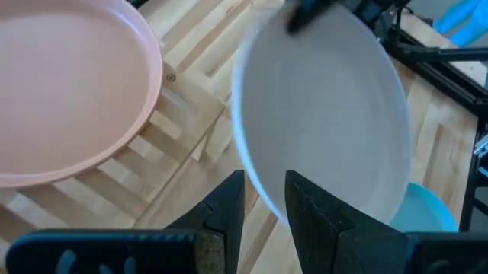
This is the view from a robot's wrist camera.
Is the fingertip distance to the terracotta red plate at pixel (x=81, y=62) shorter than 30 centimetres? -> Yep
